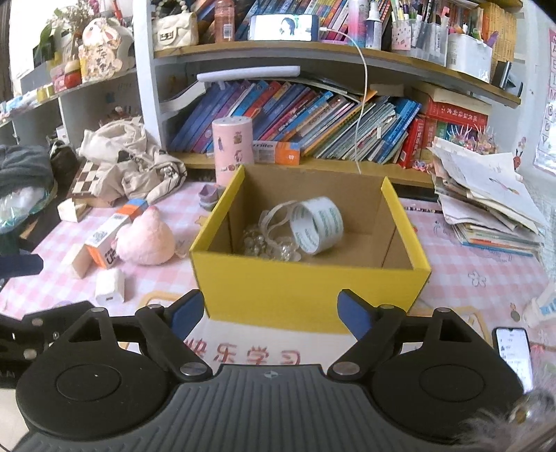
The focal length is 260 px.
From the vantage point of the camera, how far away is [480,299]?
31.2 cm

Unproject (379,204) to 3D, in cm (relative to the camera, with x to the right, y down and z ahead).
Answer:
(18.2, -4.5, 39.8)

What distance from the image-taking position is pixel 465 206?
1.355 feet

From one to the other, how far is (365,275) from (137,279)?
1.070 ft

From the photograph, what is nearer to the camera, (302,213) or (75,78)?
(302,213)

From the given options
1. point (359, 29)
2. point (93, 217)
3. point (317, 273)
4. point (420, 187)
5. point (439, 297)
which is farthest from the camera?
point (420, 187)

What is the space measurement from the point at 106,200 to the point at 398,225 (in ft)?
1.867

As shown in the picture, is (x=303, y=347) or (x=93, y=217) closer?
(x=303, y=347)

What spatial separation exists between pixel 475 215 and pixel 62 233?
876 millimetres

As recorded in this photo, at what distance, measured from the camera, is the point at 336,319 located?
0.896 ft

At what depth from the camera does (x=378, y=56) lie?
0.401 meters

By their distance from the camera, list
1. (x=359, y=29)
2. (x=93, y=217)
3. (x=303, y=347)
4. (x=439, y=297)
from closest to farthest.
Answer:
(x=303, y=347) < (x=439, y=297) < (x=359, y=29) < (x=93, y=217)

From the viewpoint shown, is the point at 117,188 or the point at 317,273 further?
the point at 117,188

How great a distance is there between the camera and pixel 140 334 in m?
0.077

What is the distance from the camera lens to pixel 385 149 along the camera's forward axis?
594 millimetres

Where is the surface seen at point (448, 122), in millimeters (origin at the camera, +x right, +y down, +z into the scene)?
(469, -287, 516)

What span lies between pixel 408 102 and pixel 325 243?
455 millimetres

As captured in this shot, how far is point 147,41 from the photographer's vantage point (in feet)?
1.352

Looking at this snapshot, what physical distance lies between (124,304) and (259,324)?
19.8 cm

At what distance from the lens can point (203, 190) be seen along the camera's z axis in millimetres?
506

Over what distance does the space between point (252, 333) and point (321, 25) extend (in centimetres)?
61.1

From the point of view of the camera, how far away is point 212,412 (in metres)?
0.040

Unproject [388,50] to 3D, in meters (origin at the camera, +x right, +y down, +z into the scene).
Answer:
(0.271, -0.412, 0.435)
